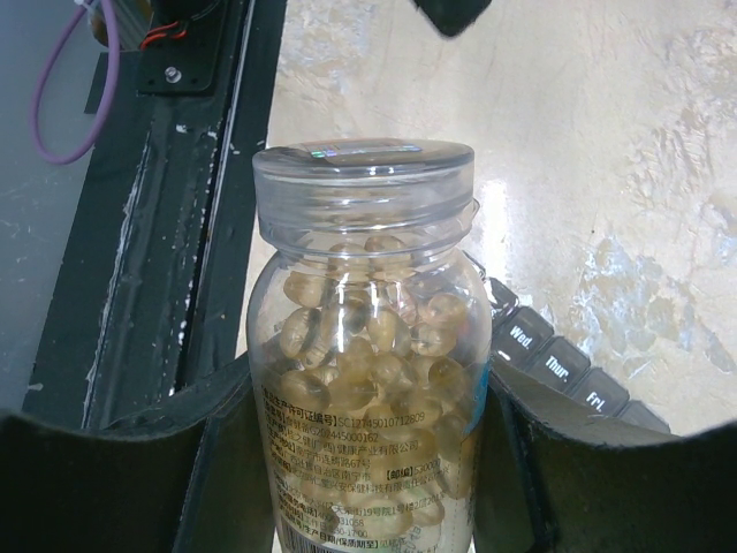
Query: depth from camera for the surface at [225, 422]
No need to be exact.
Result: ~8 cm
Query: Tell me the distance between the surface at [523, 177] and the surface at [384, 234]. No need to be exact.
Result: ~30 cm
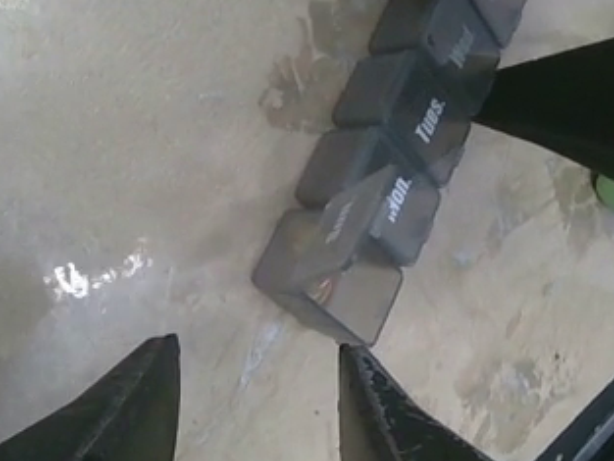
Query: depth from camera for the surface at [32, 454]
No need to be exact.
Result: ~9 cm
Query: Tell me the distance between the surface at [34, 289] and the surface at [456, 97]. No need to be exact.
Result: ~14 cm
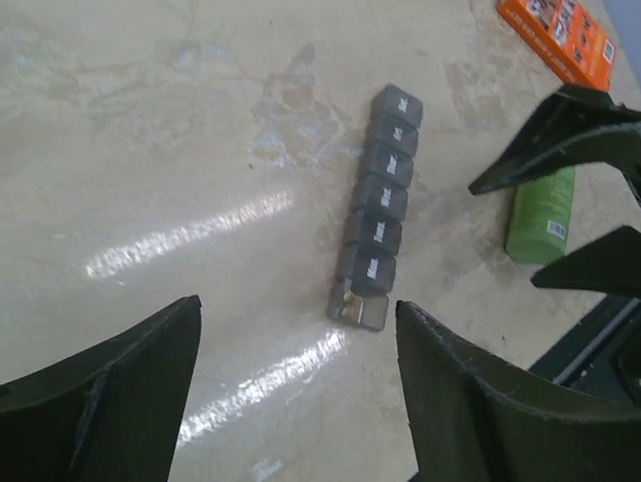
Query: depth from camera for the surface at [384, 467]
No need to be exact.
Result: ~31 cm
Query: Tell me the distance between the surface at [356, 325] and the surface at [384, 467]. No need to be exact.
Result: ~10 cm
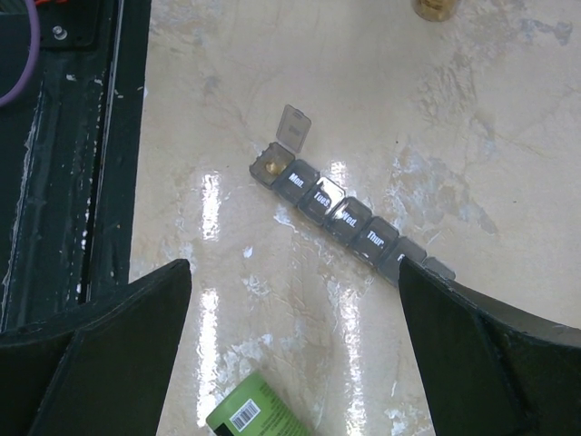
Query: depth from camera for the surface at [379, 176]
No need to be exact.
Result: ~34 cm
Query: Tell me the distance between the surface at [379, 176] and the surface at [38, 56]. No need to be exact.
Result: ~38 cm
